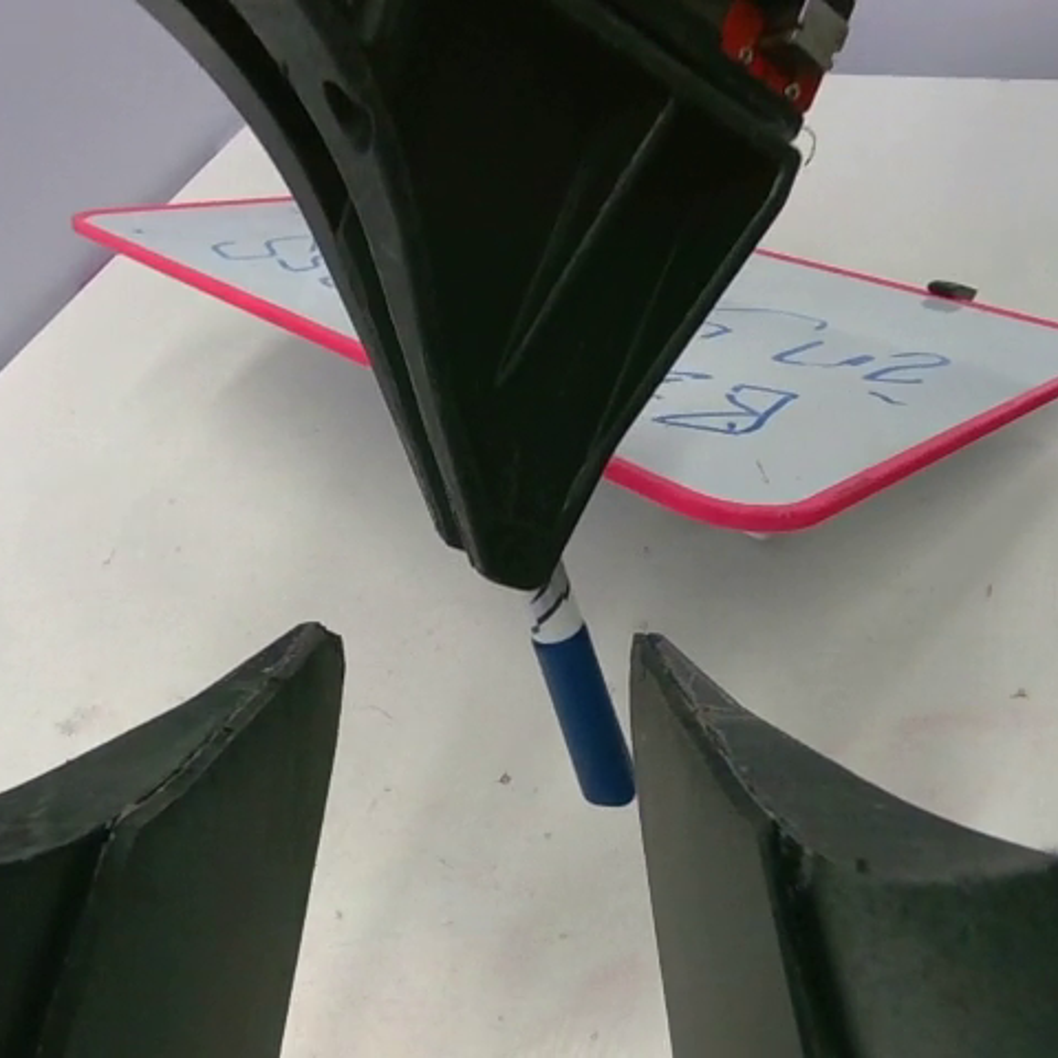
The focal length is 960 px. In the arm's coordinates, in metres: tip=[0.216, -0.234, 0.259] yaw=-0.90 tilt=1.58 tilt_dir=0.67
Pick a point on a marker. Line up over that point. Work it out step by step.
Marker: at (558, 627)
Going straight down, the gripper lands at: (632, 1027)
Error right in the picture ≈ 0.009 m (measured in the arm's xy plane; from this camera angle, the point appears left of the landing spot)
Error up in the picture ≈ 0.018 m
Picture right, in the arm's axes = (cos(yaw), sin(yaw)) = (cos(-0.90), sin(-0.90)) = (0.622, -0.783)
Picture up, in the arm's axes = (-sin(yaw), cos(yaw)) = (0.783, 0.622)
Move = error right × picture right + error up × picture up = 0.009 × (0.622, -0.783) + 0.018 × (0.783, 0.622) = (0.020, 0.004) m
Target = tip + move = (0.216, -0.234) + (0.020, 0.004) = (0.236, -0.230) m
Distance to move = √(0.020² + 0.004²) = 0.02040 m
Lined up before the move (within 0.02 m)? 0.02040 ≥ 0.02, so no
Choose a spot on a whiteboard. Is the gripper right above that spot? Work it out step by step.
Whiteboard: at (843, 375)
Going straight down, the gripper lands at: (632, 1027)
Error right in the picture ≈ 0.099 m
Error up in the picture ≈ 0.178 m
Picture right, in the arm's axes = (cos(yaw), sin(yaw)) = (cos(-0.90), sin(-0.90)) = (0.622, -0.783)
Picture up, in the arm's axes = (-sin(yaw), cos(yaw)) = (0.783, 0.622)
Move = error right × picture right + error up × picture up = 0.099 × (0.622, -0.783) + 0.178 × (0.783, 0.622) = (0.201, 0.033) m
Target = tip + move = (0.216, -0.234) + (0.201, 0.033) = (0.417, -0.201) m
Distance to move = √(0.201² + 0.033²) = 0.204 m
Lined up (within 0.02 m)? 0.204 ≥ 0.02, so no
